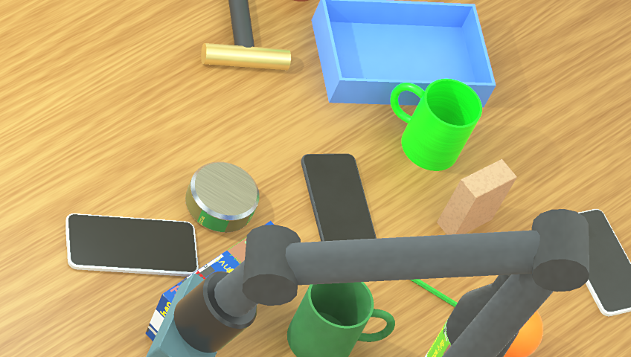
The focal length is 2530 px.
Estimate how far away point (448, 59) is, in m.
3.291
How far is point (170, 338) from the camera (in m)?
2.489
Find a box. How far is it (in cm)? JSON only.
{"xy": [477, 198], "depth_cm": 305.5}
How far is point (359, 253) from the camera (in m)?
2.400
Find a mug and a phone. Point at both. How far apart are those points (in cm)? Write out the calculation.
Mug: at (437, 122), depth ≈ 310.7 cm
Phone: at (131, 245), depth ≈ 297.4 cm
Difference in the image plane ≈ 39.5 cm
Depth difference = 310.7 − 297.4 = 13.3 cm
Total distance = √(difference in the image plane² + depth difference²) = √(39.5² + 13.3²) = 41.7 cm
